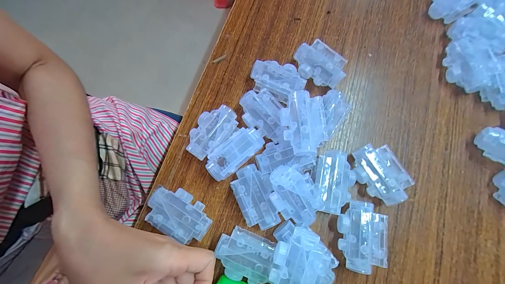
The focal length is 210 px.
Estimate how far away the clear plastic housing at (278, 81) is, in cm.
27.6
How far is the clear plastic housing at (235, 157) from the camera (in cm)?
23.5
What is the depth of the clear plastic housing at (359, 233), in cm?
23.2
